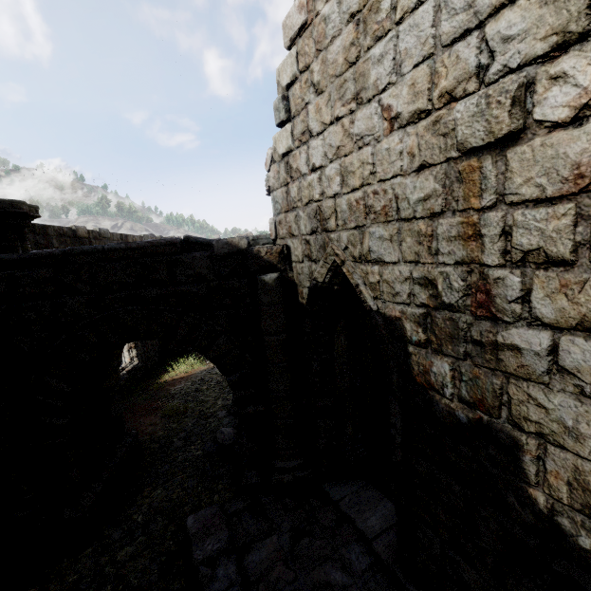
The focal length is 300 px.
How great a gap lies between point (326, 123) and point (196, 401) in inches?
382

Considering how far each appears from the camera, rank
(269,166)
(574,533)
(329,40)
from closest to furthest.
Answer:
(574,533), (329,40), (269,166)

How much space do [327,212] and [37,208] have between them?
256 inches

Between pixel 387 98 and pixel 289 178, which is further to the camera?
pixel 289 178

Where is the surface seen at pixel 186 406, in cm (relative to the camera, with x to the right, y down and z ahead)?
(-358, 365, 992)

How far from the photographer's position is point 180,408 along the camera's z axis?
10140 mm

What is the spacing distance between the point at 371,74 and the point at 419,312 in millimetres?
2390

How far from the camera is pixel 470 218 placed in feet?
7.78

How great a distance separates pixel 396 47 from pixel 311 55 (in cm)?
151

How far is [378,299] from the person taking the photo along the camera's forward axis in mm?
3436

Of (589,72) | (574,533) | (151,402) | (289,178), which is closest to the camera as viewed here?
(589,72)

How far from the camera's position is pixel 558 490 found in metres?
2.13

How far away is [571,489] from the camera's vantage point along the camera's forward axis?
2059 mm

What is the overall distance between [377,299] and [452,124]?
177 cm

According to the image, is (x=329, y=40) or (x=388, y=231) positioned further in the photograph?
(x=329, y=40)

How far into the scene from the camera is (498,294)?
228 cm

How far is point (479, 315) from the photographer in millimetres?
2433

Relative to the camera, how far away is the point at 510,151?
2.06 meters

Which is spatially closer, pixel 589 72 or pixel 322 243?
pixel 589 72

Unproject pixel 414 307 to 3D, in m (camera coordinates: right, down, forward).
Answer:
(1.17, 0.12, 3.01)

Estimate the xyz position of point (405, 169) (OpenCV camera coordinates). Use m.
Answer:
(1.02, -1.17, 2.84)

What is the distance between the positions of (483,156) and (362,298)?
186 cm

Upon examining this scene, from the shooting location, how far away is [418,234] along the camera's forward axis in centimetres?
282
